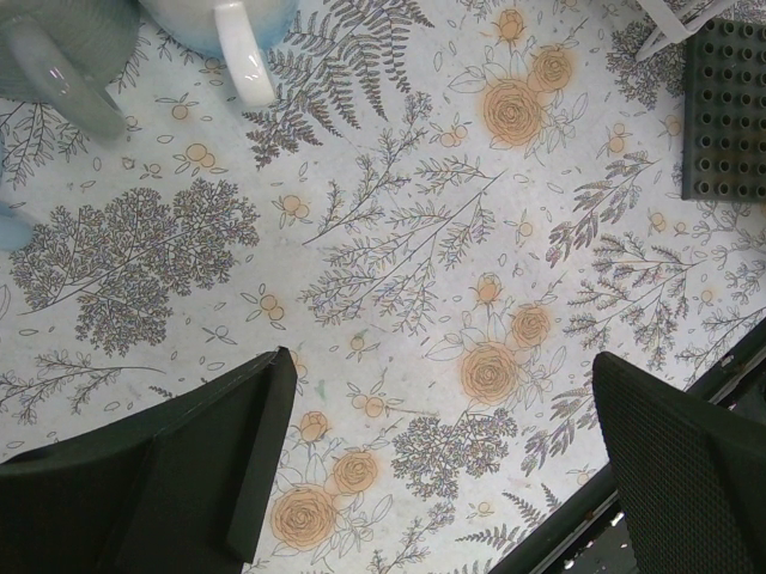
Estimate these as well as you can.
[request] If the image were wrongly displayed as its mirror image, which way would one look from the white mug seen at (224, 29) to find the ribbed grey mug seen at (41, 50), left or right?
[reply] right
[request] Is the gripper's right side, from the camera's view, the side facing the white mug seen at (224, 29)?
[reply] no
